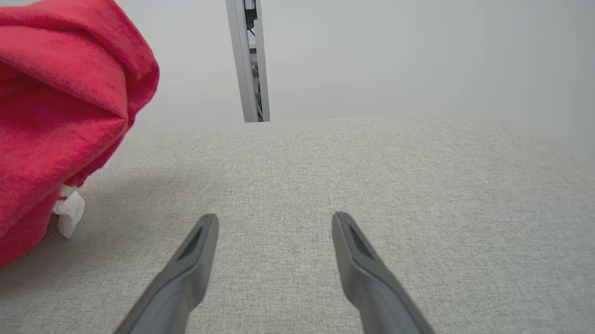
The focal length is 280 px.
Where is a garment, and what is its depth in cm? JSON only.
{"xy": [9, 111], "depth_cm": 13.9}
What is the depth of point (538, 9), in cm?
52.5
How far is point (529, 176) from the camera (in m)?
0.263
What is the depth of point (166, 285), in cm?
7.1
